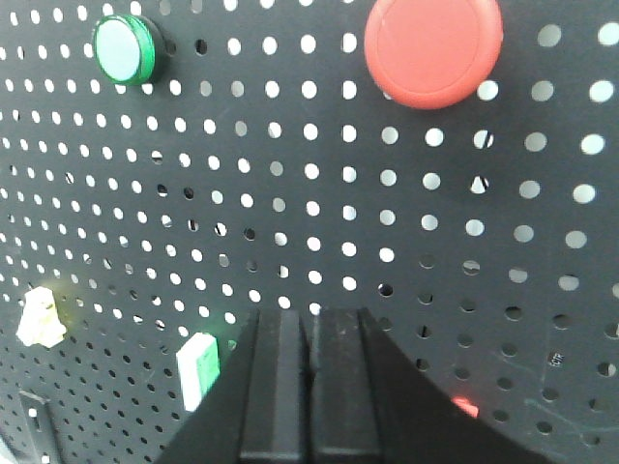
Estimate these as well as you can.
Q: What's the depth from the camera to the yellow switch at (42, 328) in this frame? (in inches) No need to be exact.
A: Around 12in.
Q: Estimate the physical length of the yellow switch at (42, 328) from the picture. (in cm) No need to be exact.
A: Roughly 3cm.
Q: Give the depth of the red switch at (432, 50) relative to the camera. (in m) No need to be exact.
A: Roughly 0.15m.
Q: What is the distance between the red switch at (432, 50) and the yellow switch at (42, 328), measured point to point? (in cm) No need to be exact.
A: Best guess: 28cm.
